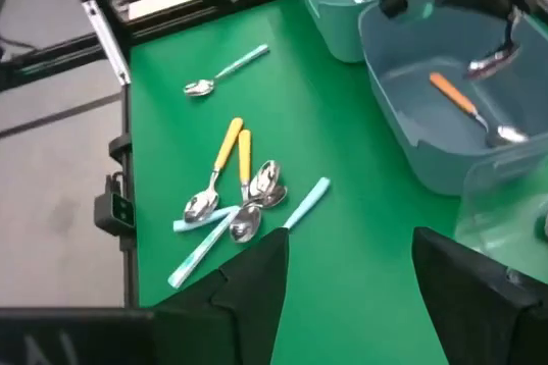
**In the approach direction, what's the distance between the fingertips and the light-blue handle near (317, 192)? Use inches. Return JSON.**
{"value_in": 12.1}

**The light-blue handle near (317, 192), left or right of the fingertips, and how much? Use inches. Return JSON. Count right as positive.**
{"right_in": -0.4}

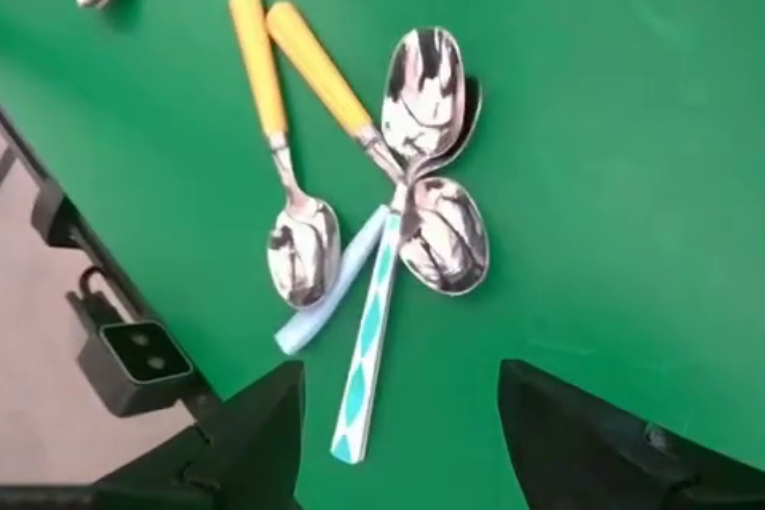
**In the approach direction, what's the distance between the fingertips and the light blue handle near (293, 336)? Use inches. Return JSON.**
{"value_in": 5.6}

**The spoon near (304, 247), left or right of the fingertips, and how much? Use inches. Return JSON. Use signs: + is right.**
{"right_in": -1.3}

